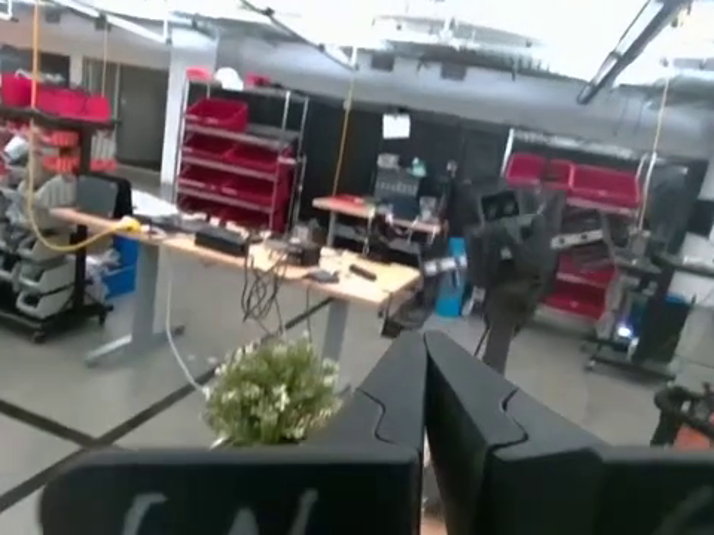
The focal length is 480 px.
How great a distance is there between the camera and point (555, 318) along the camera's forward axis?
429.4cm

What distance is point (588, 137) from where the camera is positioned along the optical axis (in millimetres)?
4439

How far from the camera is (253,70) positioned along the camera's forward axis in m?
5.070

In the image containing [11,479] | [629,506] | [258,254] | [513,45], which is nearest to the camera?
[629,506]

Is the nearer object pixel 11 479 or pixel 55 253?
pixel 11 479

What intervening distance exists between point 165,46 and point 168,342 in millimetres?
3259

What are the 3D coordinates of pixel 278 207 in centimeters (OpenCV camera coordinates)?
(-74.1, -57.6, 466.0)

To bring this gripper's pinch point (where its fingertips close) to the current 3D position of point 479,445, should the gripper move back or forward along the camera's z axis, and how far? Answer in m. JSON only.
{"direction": "back", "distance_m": 0.047}

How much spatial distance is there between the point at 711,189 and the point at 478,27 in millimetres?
2593

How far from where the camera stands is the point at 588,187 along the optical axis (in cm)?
425.3

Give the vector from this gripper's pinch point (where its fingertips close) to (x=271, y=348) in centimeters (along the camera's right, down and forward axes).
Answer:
(-13.7, 9.6, 58.5)

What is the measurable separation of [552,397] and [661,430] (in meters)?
0.809

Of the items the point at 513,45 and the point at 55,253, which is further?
the point at 513,45

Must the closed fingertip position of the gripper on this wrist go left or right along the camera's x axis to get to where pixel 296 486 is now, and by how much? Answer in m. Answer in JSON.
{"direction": "left", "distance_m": 0.020}

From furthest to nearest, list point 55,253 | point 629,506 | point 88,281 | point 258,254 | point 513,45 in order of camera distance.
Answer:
point 513,45
point 88,281
point 55,253
point 258,254
point 629,506

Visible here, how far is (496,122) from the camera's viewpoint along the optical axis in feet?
15.180

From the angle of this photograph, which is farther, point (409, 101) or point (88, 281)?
point (409, 101)

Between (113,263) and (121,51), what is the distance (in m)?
2.750

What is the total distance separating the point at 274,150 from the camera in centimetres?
458.5

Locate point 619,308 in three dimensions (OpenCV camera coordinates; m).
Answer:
(2.212, 0.344, 3.935)

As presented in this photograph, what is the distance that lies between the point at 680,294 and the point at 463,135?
236.3 centimetres

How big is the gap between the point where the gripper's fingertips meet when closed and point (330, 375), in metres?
0.633

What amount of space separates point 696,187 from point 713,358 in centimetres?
149.9

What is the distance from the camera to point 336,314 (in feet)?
8.309

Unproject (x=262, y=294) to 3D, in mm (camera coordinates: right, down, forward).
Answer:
(-408, 120, 2120)

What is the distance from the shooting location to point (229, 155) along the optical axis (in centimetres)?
466.1

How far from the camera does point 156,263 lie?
2.832 metres
